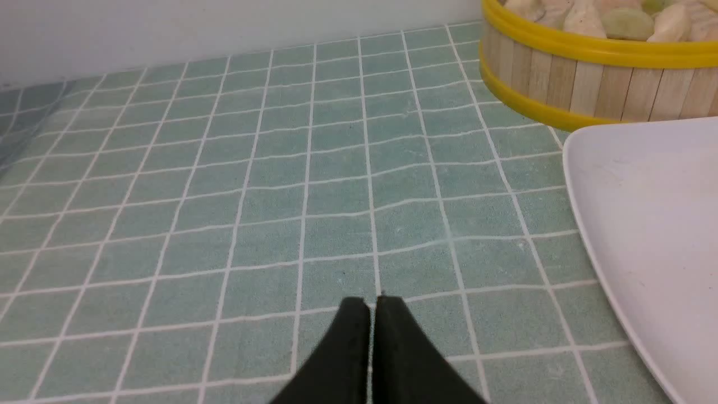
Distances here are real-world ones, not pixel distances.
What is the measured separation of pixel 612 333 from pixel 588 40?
0.645 ft

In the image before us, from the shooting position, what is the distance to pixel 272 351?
268mm

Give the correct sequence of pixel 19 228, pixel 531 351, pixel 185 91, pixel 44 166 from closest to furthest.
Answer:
pixel 531 351, pixel 19 228, pixel 44 166, pixel 185 91

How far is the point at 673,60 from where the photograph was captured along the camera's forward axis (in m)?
0.321

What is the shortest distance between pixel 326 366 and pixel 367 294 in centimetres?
20.7

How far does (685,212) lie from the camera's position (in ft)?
0.993

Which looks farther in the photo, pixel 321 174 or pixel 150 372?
pixel 321 174

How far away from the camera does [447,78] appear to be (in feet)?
1.526

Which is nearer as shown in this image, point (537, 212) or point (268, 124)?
point (537, 212)

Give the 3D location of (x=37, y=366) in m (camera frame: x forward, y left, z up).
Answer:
(0.278, 0.177, -0.086)

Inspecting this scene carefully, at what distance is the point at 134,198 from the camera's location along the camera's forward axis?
1.252 feet

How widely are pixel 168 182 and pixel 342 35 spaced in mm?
266

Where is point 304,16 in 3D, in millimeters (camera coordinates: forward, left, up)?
(535, 60, 202)

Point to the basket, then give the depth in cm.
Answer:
(583,84), 35.8 cm

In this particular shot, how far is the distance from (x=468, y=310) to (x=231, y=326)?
13.1 centimetres

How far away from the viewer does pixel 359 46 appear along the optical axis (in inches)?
21.03

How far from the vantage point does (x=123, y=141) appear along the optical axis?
445mm

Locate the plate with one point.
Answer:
[645,235]

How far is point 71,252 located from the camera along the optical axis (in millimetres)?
344
